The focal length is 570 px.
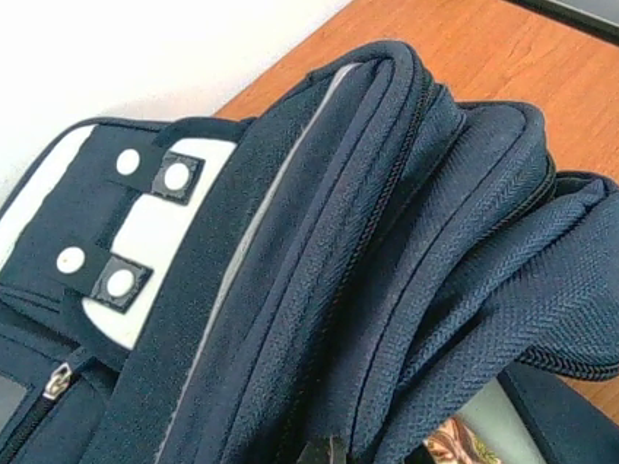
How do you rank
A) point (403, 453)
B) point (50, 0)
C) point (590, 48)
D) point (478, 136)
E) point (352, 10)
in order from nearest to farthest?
point (403, 453)
point (478, 136)
point (50, 0)
point (590, 48)
point (352, 10)

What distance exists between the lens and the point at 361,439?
8.1cm

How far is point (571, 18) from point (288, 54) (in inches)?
11.38

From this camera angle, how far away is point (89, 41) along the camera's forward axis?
44.6cm

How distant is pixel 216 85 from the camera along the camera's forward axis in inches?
21.65

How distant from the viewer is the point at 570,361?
4.08 inches

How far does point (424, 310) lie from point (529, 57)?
486 millimetres

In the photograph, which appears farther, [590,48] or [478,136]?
[590,48]

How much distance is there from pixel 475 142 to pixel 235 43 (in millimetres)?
469

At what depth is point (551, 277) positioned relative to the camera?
0.305 ft

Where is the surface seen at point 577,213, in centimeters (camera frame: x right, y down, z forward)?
(4.9, -0.3, 10.0)

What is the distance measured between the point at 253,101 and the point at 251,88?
0.019 metres

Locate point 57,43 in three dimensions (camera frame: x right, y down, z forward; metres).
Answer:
(-0.178, -0.134, 0.431)

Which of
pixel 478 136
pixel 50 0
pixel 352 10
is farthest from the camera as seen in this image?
pixel 352 10

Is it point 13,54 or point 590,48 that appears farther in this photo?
point 590,48

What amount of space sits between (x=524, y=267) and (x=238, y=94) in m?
0.502

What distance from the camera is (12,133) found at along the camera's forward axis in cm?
44.1

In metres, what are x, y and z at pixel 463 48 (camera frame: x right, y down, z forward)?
(0.144, -0.171, 0.533)

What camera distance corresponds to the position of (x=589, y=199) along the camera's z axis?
0.337ft

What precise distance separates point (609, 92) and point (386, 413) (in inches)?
18.63

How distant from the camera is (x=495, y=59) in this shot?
51.6 cm

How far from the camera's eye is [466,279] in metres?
0.092

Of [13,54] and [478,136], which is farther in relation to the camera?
[13,54]
